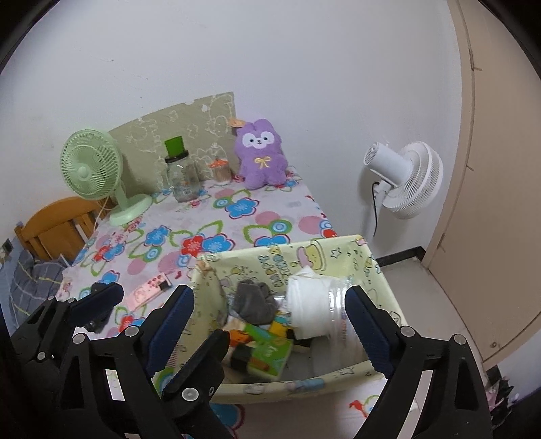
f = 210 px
Looking at this photo, what's the depth of the white fan at [406, 179]? Measure in millimetres.
about 551 mm
How far is the pink card at [149, 290] from me, looking through this camera? Measure in millimetres.
about 307 mm
How far is the pale yellow fabric box at [342, 257] from where the picture was taken? Measure in millimetres.
about 240 mm
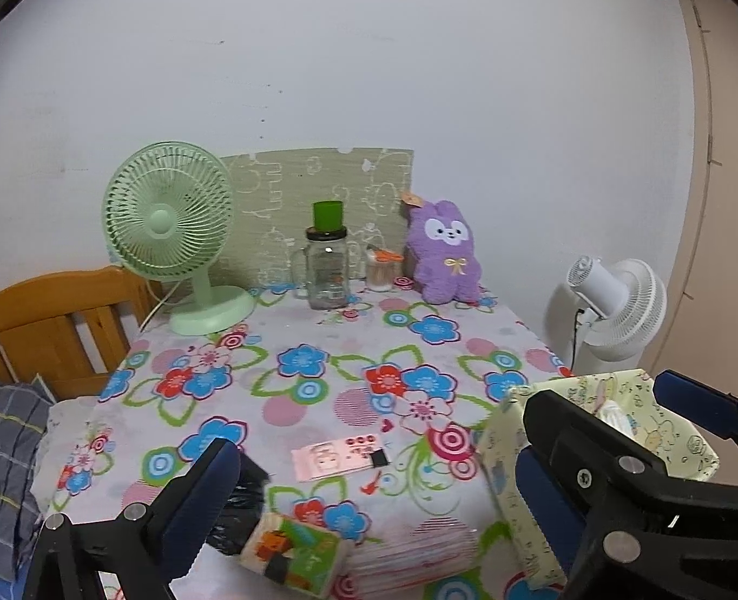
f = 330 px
Looking at this photo, what's the depth of the tissue pack at [297, 556]? Measure in millimetres.
about 188 mm
How far is the point at [222, 204] from me, looking through this camera? Measure in millimetres.
about 426 mm
How far is the point at [343, 69] from where the picture was taken? Measure in millimetres.
about 540 mm
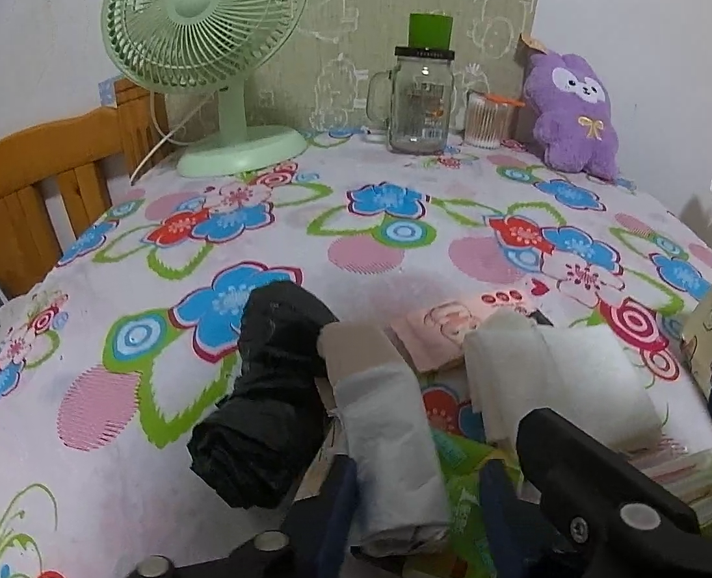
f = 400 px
Looking at this photo, what's the depth of the point at [189, 421]? Measure in millimetres.
about 168 mm
How far is the black roll at [273, 389] from me, looking through this camera? Measure in millimetres.
about 148 mm
How far is the green tissue pack at [461, 482] from where the picture was taken? Measure in millimetres.
about 116 mm
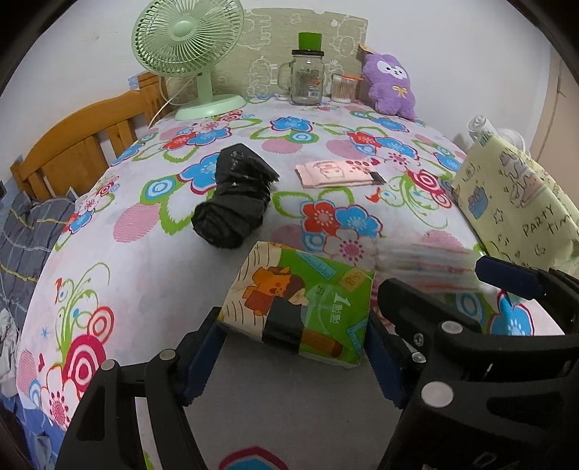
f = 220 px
Looking at this photo, what's the depth of the flowered tablecloth at [152, 260]? Measure in millimetres.
about 148 mm
How far is the green cartoon-printed tissue pack at [300, 307] from me, looking through this camera? Measure in millimetres.
about 103 mm
How far is the flat pink wipes pack at [338, 173] from where the picture was taken? Measure in millimetres.
about 208 mm
